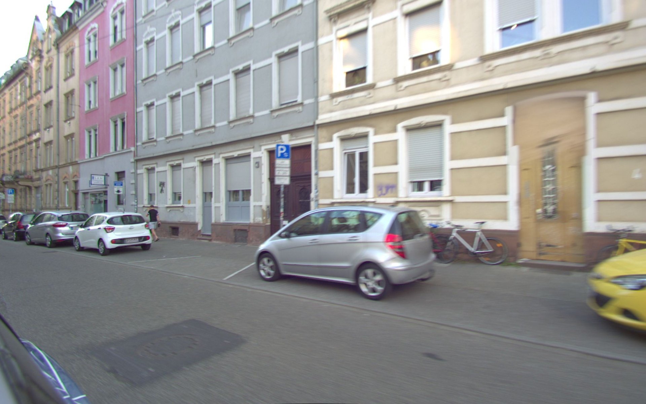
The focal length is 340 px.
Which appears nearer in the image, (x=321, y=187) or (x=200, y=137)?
(x=321, y=187)

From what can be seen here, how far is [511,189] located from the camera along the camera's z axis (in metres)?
8.33

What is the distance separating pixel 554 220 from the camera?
8.01 metres

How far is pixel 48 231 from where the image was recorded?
14.8 m

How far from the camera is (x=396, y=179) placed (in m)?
10.1

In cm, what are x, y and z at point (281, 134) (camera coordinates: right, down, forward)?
(-141, -248, 1289)

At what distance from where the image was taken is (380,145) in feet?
34.4

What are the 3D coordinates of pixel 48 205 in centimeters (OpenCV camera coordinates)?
(-2339, 41, 2916)

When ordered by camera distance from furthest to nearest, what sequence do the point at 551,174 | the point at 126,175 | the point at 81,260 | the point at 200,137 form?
the point at 126,175 > the point at 200,137 > the point at 81,260 > the point at 551,174

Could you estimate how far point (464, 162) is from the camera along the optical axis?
898 centimetres

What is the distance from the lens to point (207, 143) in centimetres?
1546

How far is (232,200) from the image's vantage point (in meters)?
15.5

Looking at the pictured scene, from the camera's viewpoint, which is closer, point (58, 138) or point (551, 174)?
point (551, 174)

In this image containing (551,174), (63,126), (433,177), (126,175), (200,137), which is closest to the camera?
(551,174)

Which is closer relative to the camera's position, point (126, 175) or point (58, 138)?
point (126, 175)

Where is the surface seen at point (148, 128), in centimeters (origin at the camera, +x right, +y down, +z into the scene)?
(-983, -410, 1948)

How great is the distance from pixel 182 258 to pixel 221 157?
5.70 m

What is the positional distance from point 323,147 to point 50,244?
12.7 meters

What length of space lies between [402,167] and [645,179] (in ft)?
17.3

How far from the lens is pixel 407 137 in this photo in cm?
1010

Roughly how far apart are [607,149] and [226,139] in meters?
12.7

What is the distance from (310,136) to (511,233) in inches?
275

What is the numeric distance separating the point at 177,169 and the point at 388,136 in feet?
39.4
